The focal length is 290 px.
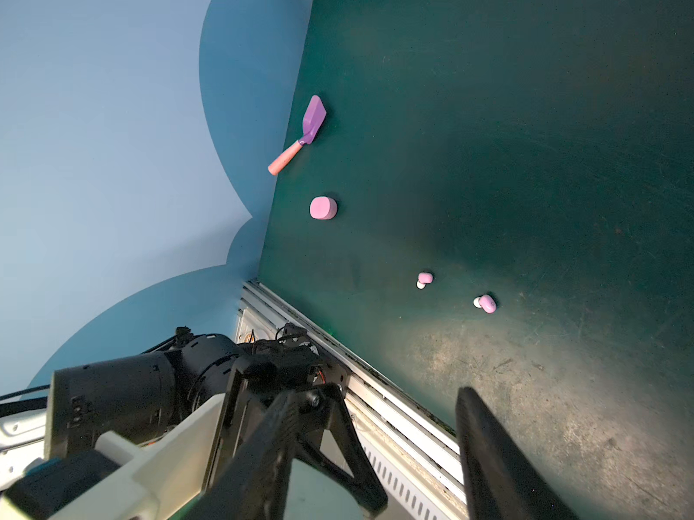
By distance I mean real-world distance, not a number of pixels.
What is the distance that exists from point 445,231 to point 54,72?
2.157 ft

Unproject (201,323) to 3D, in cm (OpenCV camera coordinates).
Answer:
(-36.0, 14.3, 77.1)

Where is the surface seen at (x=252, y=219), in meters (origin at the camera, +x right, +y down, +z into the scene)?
(-0.240, -0.102, 0.770)

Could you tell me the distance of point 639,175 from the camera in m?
0.270

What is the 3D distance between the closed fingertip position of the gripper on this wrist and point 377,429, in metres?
0.446

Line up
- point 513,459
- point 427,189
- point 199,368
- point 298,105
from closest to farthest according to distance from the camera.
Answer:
point 513,459
point 199,368
point 427,189
point 298,105

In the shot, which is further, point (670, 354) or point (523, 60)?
point (523, 60)

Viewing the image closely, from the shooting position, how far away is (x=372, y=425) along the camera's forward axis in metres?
0.496

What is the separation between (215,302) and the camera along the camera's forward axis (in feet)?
2.559

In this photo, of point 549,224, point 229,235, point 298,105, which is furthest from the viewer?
point 229,235

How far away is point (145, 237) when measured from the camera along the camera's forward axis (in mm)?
636

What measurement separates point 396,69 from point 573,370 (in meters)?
0.488

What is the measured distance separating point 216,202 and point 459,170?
1.827 feet

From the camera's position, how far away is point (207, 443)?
0.180m

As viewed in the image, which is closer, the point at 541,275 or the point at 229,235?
the point at 541,275

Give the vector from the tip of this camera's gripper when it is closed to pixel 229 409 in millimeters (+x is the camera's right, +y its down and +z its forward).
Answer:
(-74, 38, 85)

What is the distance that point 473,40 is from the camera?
0.391 m

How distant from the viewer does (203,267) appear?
731mm

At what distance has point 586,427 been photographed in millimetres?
302

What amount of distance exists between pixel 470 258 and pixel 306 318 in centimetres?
36.8

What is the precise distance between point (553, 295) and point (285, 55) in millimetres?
736

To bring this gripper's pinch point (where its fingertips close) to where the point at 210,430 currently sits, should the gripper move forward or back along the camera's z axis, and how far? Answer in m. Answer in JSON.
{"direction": "forward", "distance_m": 0.082}

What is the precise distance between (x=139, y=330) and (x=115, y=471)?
0.649m

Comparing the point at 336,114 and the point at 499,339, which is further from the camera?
the point at 336,114

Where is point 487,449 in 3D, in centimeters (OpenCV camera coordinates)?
(3.4, 4.2, 7.1)

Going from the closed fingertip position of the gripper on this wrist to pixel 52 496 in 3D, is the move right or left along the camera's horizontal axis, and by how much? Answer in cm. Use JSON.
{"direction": "left", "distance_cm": 11.5}

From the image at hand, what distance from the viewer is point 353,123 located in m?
0.553
